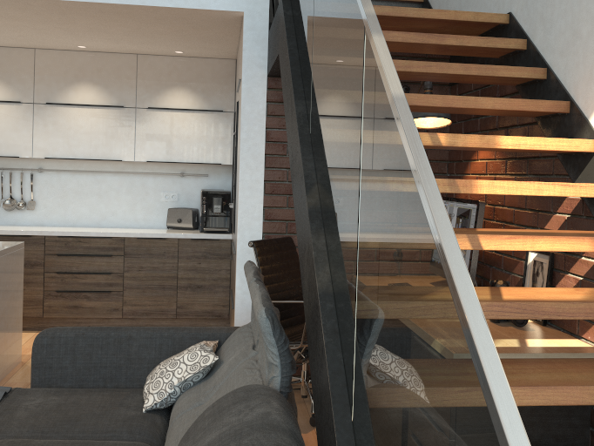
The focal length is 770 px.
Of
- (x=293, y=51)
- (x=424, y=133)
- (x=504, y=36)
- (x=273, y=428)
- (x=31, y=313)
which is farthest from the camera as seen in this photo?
(x=31, y=313)

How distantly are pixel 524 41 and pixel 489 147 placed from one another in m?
1.03

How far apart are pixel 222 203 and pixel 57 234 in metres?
1.40

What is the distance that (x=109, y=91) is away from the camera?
681 cm

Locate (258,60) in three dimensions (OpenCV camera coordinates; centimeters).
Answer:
(-24, -103, 486)

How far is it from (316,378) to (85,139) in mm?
5178

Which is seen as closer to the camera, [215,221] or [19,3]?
[19,3]

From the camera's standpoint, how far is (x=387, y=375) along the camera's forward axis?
4.80ft

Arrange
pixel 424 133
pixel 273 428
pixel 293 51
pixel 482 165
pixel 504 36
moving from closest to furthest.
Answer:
pixel 273 428
pixel 424 133
pixel 293 51
pixel 504 36
pixel 482 165

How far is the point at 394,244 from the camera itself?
4.68ft

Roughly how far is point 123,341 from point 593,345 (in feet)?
6.72

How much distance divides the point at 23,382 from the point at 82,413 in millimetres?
2133

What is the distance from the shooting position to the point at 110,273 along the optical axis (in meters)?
6.64

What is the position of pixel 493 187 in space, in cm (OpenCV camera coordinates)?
(69, -12, 270)

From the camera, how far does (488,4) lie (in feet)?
14.1

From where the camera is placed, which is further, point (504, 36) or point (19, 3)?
point (19, 3)

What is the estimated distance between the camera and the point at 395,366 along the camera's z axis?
139 centimetres

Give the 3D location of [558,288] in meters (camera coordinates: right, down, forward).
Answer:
(0.86, 0.22, 2.50)

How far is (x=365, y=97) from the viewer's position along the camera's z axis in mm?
1743

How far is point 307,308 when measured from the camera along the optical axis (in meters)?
2.40

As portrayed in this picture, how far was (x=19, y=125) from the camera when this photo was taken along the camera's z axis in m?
6.76

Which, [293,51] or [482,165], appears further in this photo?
[482,165]

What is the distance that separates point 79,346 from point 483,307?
207 cm
